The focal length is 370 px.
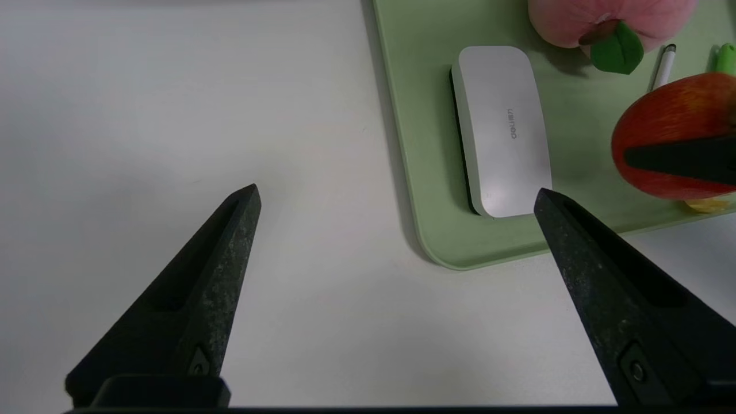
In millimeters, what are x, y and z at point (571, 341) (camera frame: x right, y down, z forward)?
(165, 107, 296)

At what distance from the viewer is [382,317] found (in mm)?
266

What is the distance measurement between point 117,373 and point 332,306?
20.3 centimetres

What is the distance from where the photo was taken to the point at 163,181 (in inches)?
9.67

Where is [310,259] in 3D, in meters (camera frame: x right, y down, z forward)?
(-0.040, 0.035, 0.260)

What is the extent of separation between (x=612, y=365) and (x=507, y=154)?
19.9 centimetres

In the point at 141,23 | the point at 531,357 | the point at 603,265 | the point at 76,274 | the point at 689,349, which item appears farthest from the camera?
the point at 531,357

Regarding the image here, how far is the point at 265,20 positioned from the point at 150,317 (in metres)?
0.258

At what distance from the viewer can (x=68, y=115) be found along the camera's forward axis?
0.238m

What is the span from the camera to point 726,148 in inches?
6.13

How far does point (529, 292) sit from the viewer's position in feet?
0.960

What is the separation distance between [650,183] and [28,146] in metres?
0.386

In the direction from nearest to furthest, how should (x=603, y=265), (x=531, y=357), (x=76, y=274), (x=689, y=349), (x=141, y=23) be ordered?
(x=689, y=349), (x=603, y=265), (x=76, y=274), (x=141, y=23), (x=531, y=357)

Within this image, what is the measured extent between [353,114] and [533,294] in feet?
0.654

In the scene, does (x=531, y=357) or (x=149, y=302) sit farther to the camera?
(x=531, y=357)

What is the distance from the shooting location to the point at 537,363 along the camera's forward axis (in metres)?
0.288

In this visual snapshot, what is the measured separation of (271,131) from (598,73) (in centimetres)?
29.0

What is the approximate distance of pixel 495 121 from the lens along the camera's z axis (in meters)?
0.264

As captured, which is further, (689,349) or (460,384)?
(460,384)

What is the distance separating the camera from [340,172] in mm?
271

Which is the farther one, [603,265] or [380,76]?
[380,76]

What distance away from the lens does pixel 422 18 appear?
29.7 centimetres

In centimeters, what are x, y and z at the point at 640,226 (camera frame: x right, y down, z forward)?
(23.8, 1.5, 31.9)
